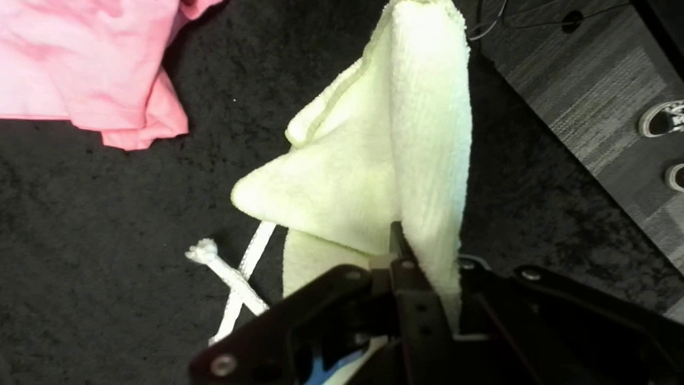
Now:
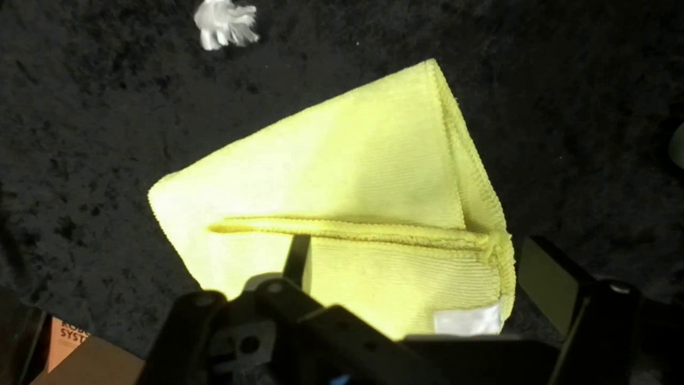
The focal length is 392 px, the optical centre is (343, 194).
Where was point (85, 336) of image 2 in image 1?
out of view
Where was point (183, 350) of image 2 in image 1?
on the gripper
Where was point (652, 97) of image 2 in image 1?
out of view
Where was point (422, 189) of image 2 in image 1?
out of view
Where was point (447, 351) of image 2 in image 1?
on the gripper
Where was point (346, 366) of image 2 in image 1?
on the gripper
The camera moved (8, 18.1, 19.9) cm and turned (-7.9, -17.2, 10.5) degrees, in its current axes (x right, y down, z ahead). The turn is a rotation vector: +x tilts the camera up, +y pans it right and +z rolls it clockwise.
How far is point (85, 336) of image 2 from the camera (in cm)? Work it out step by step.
Same point in image 1: out of view, so can't triangulate
Depth by eye ≈ 74.5 cm
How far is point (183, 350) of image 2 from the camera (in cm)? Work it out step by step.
Same point in image 1: it moves with the camera, so can't triangulate
Depth by eye ≈ 8.9 cm
